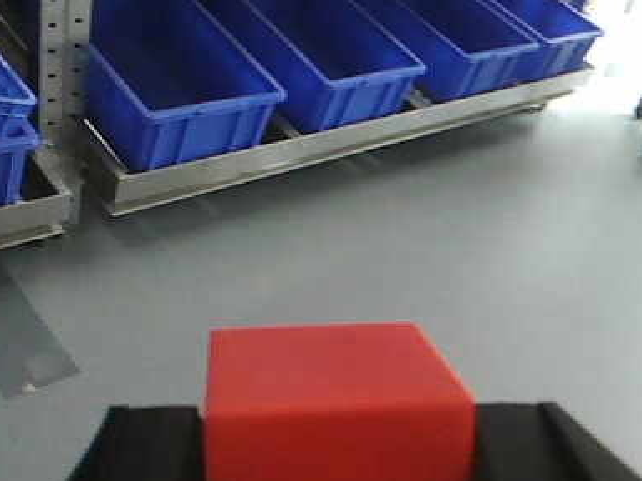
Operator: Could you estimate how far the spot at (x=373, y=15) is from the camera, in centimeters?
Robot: Approximately 231.9 centimeters.
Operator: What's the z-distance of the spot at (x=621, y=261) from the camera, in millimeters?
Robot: About 2209 millimeters from the camera.
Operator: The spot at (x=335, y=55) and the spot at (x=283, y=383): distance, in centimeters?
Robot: Roughly 215.3 centimeters.
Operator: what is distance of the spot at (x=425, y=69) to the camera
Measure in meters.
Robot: Close to 2.038 meters.
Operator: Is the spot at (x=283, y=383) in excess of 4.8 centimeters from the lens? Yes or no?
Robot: yes
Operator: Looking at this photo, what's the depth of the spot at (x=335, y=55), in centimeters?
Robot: It's 219.7 centimeters away.
